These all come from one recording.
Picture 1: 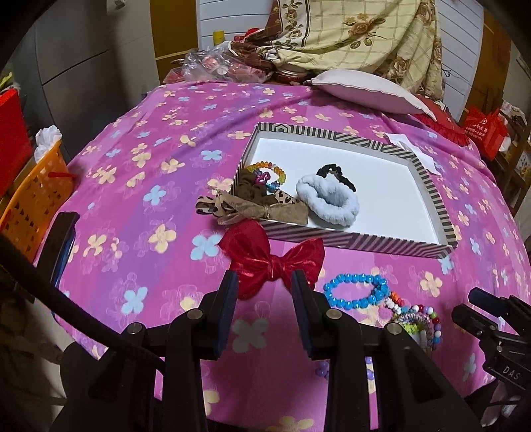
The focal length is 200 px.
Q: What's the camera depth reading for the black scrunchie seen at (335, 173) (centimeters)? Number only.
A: 31.0
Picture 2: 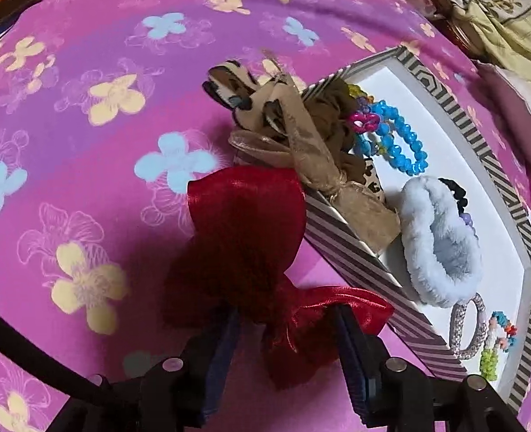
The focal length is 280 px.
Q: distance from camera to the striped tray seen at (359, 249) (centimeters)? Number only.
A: 12.0
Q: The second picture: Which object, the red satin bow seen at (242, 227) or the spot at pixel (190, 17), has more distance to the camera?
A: spot at pixel (190, 17)
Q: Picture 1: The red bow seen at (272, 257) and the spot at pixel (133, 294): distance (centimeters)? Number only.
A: 17.0
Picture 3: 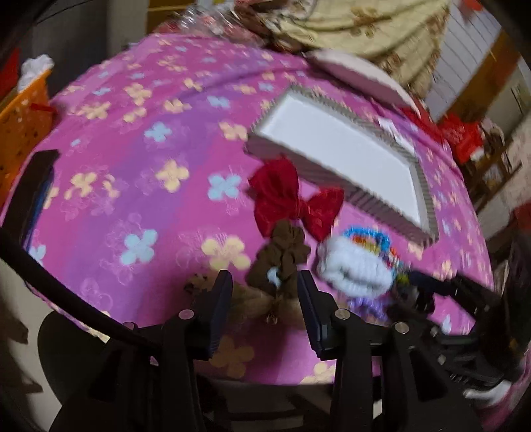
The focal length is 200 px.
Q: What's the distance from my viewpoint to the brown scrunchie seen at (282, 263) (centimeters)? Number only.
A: 18.0
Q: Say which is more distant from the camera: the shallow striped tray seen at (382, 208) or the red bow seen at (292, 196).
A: shallow striped tray
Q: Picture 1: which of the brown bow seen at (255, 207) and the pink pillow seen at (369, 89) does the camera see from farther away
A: pink pillow
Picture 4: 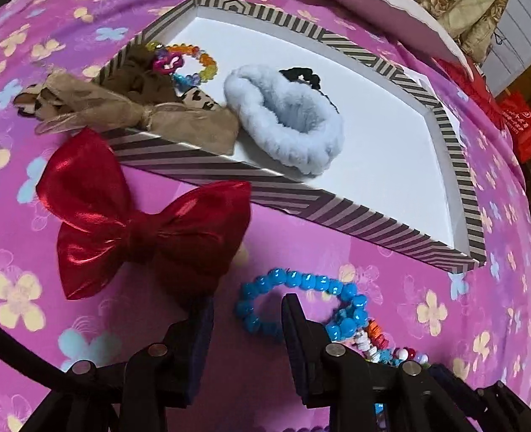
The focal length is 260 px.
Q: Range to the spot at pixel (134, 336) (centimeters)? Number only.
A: 10.6
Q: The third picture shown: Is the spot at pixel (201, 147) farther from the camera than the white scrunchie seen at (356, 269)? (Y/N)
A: Y
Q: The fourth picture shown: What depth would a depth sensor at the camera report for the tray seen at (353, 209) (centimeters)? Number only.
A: 13.7
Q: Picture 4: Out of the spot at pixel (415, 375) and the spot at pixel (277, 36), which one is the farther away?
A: spot at pixel (277, 36)
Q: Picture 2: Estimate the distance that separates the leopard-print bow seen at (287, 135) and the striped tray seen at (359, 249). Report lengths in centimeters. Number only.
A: 6.1
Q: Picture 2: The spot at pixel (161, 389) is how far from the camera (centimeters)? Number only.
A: 6.2
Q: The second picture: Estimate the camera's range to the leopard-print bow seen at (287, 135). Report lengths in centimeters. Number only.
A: 9.4
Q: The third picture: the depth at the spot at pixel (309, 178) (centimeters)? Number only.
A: 24.8
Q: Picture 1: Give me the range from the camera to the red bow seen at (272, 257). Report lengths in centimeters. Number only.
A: 20.6
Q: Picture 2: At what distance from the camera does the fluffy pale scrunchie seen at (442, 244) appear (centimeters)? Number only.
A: 14.5
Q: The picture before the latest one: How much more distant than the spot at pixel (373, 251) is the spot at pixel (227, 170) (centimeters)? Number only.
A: 4.1
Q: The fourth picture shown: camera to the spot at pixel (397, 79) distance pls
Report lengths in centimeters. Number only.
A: 26.4
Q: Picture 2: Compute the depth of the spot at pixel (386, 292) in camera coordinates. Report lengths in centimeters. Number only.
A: 12.7
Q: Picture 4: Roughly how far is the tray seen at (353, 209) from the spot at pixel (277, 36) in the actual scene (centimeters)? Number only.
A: 23.7
